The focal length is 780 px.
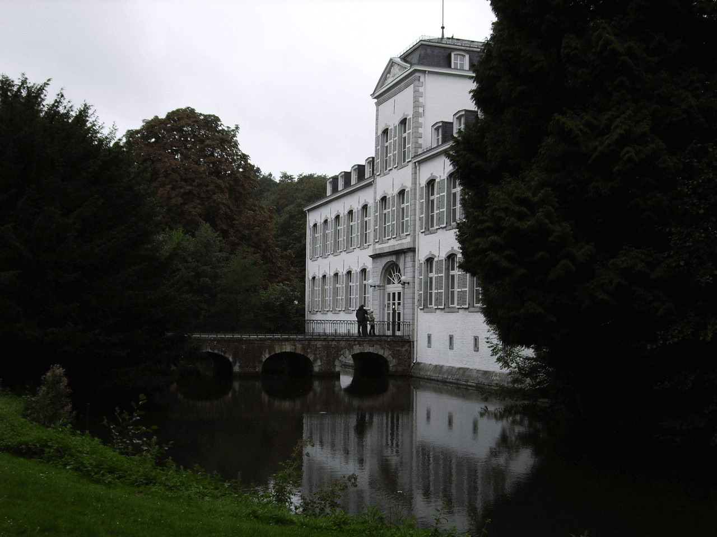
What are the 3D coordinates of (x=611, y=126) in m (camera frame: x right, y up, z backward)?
(3.64, 2.05, -11.28)

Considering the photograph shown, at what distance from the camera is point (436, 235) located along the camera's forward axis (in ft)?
93.7

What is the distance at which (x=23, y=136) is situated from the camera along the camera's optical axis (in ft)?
49.5

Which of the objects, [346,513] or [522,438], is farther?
[522,438]

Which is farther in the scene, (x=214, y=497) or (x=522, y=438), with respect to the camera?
(x=522, y=438)

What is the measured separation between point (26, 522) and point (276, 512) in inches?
82.0

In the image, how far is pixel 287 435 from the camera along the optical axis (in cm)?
1464

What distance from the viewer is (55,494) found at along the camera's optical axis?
6613 mm

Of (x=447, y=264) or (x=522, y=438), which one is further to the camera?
(x=447, y=264)

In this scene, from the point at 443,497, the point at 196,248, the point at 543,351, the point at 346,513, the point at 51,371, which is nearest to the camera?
the point at 346,513

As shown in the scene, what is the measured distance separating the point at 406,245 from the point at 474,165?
669 inches

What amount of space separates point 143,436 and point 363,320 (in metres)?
18.4

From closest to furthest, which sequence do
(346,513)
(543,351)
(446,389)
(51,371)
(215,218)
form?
(346,513) → (51,371) → (543,351) → (446,389) → (215,218)

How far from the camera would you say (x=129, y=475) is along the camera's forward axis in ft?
25.7

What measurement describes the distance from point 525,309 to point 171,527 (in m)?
6.40

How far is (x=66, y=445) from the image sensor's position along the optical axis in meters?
8.49

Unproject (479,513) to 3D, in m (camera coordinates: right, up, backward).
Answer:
(1.36, -2.76, -8.80)

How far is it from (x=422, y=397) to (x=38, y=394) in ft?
43.2

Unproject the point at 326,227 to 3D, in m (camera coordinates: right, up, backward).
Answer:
(-1.74, 2.20, -42.41)

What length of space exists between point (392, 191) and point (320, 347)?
7.57 meters

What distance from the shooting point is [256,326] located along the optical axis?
32844mm

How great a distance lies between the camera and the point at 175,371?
58.0 ft

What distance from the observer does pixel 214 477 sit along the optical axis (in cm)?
984
